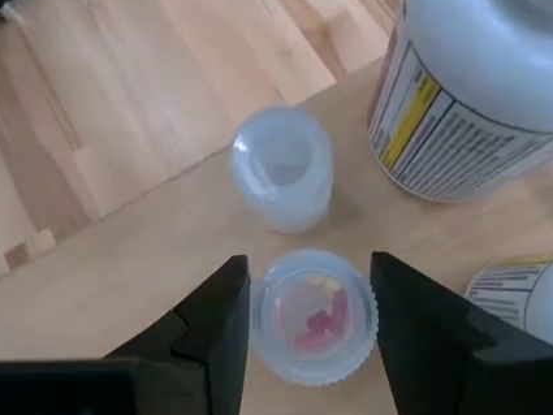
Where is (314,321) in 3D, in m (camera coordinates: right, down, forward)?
(0.009, 0.027, 0.099)

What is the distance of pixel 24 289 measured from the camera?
18.4 cm

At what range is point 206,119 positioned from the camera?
34.6cm

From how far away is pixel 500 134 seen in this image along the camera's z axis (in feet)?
0.325

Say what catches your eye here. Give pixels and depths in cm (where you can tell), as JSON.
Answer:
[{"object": "clear cap", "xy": [263, 323]}, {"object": "small clear bottle", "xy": [312, 316]}, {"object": "yellow label", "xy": [413, 120], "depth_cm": 12.1}]

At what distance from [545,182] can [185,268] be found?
0.485ft

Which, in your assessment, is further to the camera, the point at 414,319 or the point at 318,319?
the point at 318,319

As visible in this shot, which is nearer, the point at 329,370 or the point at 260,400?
the point at 329,370

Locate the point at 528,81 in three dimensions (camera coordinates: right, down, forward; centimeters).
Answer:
(5.0, -2.5, 8.3)

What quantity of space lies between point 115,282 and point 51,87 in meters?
0.265

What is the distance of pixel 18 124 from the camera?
36.3cm

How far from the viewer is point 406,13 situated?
10.0 cm

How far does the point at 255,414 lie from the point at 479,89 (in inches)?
5.55

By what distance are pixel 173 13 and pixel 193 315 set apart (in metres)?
0.359

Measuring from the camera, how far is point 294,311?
9.9cm

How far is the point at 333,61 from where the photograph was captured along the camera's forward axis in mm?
343

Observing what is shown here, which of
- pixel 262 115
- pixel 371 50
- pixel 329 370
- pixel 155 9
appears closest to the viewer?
pixel 329 370

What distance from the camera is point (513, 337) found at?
0.065m
